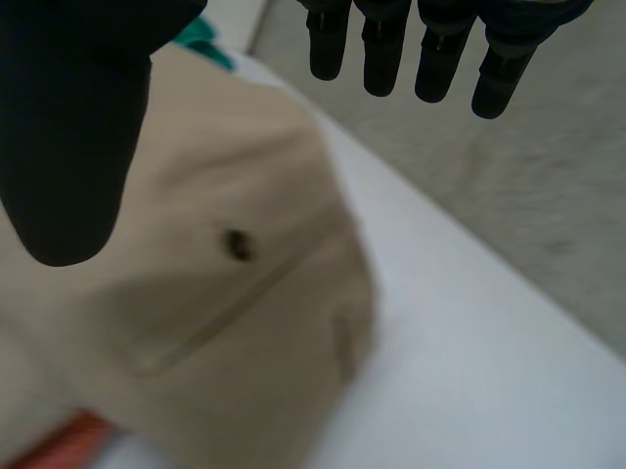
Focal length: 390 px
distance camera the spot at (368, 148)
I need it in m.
Its depth is about 0.769 meters.
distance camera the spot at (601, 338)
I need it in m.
Its depth is about 0.563 meters.
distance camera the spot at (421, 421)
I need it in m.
Its depth is about 0.329 meters.
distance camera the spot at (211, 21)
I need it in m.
Its depth is about 0.828 meters.
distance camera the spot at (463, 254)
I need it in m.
Its depth is about 0.588 meters.
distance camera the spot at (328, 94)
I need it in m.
Its depth is about 0.816 meters.
